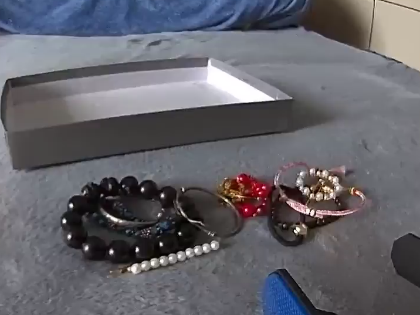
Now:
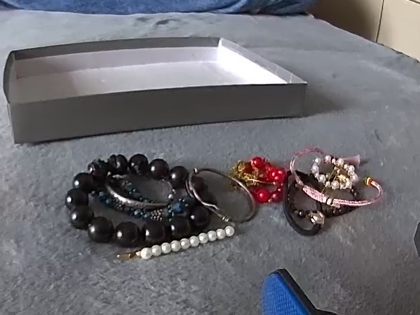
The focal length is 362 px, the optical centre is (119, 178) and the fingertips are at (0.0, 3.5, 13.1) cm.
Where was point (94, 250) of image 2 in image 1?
[88, 267]
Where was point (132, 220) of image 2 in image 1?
[124, 238]
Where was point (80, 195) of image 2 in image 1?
[75, 216]
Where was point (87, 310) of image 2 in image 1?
out of view
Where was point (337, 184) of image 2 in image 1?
[321, 195]
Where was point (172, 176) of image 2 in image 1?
[161, 195]
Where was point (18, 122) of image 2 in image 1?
[15, 149]
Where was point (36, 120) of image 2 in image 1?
[33, 146]
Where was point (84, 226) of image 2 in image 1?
[79, 245]
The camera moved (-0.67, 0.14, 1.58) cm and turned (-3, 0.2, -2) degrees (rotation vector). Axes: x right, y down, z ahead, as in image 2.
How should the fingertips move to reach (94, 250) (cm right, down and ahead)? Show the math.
Match in image 1: (88, 267)
Lens distortion: small
Corrected for the turn = (88, 267) rotated by (3, -0.2, 2) degrees = (84, 246)
Shift in x = 84 - 94 = -10 px
Pixels from centre = 84 - 119 = -35 px
Depth = (focal length * move right - pixels from centre * move ahead) / shift = (362 * (-0.67) - (-35) * 1.58) / (-10) = (-242.54 - (-55.3)) / (-10) = -187.24 / (-10) = 18.7 cm
Right of the camera = (x - centre x) * depth / focal length = (94 - 119) * 18.7 / 362 = -1.3 cm
Down from the camera = (y - centre y) * depth / focal length = (250 - 178) * 18.7 / 362 = 3.7 cm
Offset = (right, down, depth) - fingertips = (-1.3, 3.7, 18.7) - (0.0, 3.5, 13.1) = (-1.3, 0.2, 5.6) cm
Is that point where the fingertips would close? no
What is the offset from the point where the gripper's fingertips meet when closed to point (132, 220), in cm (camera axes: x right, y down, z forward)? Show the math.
Match in image 1: (124, 238)
Lens distortion: small
Corrected for the turn = (124, 238) rotated by (3, -0.2, 2) degrees = (121, 219)
Shift in x = 121 - 132 = -11 px
Pixels from centre = 121 - 119 = 2 px
Depth = (focal length * move right - pixels from centre * move ahead) / shift = (362 * (-0.67) - 2 * 1.58) / (-11) = (-242.54 - 3.16) / (-11) = -245.7 / (-11) = 22.3 cm
Right of the camera = (x - centre x) * depth / focal length = (132 - 119) * 22.3 / 362 = 0.8 cm
Down from the camera = (y - centre y) * depth / focal length = (220 - 178) * 22.3 / 362 = 2.6 cm
Offset = (right, down, depth) - fingertips = (0.8, 2.6, 22.3) - (0.0, 3.5, 13.1) = (0.8, -0.9, 9.2) cm
Is that point where the fingertips would close? no
